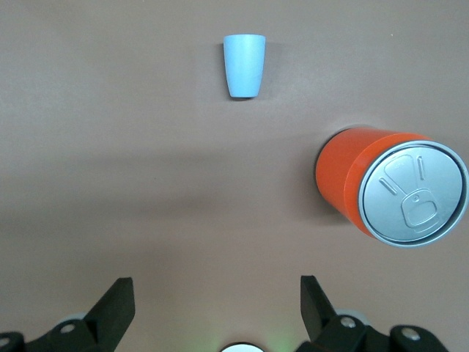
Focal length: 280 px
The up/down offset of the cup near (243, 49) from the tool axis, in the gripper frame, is 24 cm up.
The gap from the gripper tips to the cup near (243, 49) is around 44 cm.
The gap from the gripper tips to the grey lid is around 37 cm.
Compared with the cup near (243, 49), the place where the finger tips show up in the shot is lower.
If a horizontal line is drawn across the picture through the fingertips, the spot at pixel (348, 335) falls below it.
